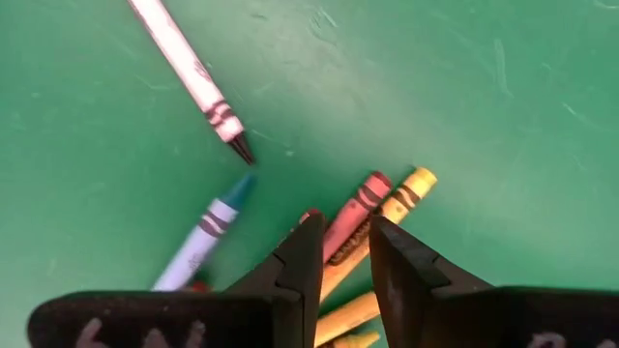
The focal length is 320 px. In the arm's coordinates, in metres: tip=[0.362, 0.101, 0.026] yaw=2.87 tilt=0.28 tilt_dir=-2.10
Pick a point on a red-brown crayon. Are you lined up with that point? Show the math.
Red-brown crayon: at (353, 213)
Spot straight below the gripper: (338, 220)
Gap right in the picture ≈ 0.006 m
Gap up in the picture ≈ 0.003 m
Picture right, in the arm's axes = (cos(yaw), sin(yaw)) = (cos(2.87), sin(2.87)) = (-0.963, 0.268)
Picture up, in the arm's axes = (-sin(yaw), cos(yaw)) = (-0.268, -0.963)
Move = gap right * picture right + gap up * picture up = 0.006 * (-0.963, 0.268) + 0.003 * (-0.268, -0.963) = (-0.007, -0.001) m
Target = tip + move = (0.362, 0.101) + (-0.007, -0.001) = (0.355, 0.100) m
Distance to move = sqrt((-0.007)^2 + (-0.001)^2) = 0.007 m
Lined up (within 0.02 m)? 0.007 < 0.02, so yes
